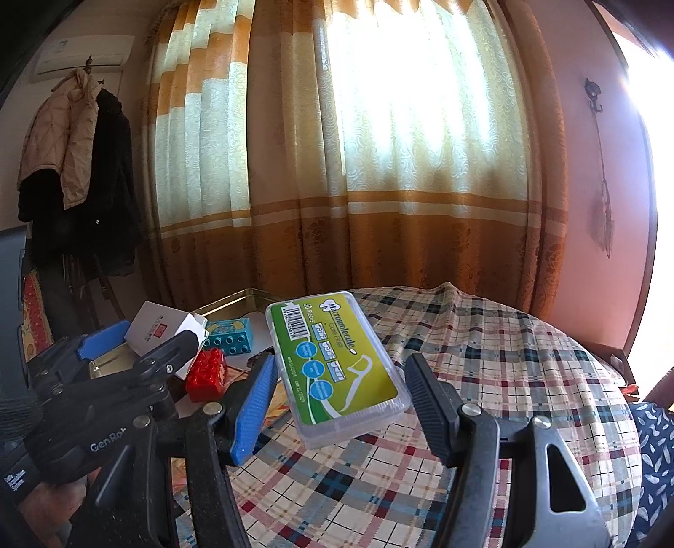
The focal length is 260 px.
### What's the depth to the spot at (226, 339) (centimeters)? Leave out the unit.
29.3

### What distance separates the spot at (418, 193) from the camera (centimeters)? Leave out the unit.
62.7

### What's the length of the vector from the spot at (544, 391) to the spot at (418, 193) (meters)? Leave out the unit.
0.564

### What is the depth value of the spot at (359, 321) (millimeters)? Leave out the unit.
128

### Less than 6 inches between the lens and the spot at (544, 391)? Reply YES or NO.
NO

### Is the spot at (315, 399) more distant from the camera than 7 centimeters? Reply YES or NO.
YES

